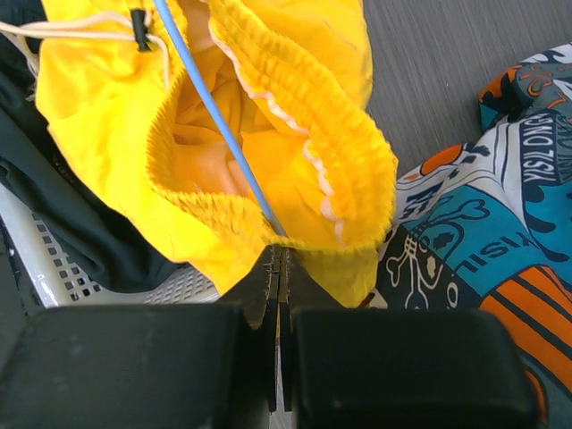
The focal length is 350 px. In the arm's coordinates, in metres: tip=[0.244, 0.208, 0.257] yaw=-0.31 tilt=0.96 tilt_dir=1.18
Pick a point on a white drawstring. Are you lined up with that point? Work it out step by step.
White drawstring: at (38, 30)
Spot straight below the gripper: (257, 248)
Offset right in the picture ≈ -0.151 m
Offset up in the picture ≈ 0.141 m
Picture right, in the arm's axes = (cos(yaw), sin(yaw)) = (cos(-0.31), sin(-0.31)) = (0.952, -0.305)
Picture up, in the arm's axes = (-sin(yaw), cos(yaw)) = (0.305, 0.952)
Move = offset right · picture right + offset up · picture up = -0.151 · (0.952, -0.305) + 0.141 · (0.305, 0.952) = (-0.101, 0.180) m
New position = tip + move = (0.244, 0.208) + (-0.101, 0.180) = (0.143, 0.388) m
Length of the move = √((-0.101)² + 0.180²) = 0.206 m
Lined up (within 0.02 m)? 0.206 ≥ 0.02, so no
